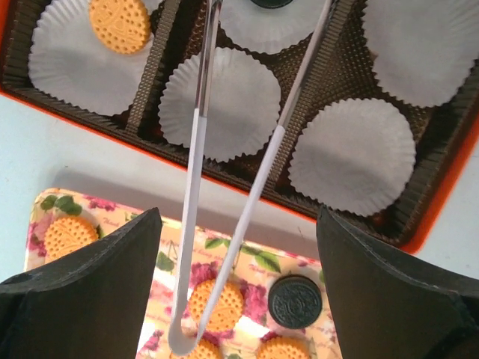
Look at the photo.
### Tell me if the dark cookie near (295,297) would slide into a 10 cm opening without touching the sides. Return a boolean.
true

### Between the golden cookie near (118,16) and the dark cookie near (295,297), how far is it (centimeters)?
26 cm

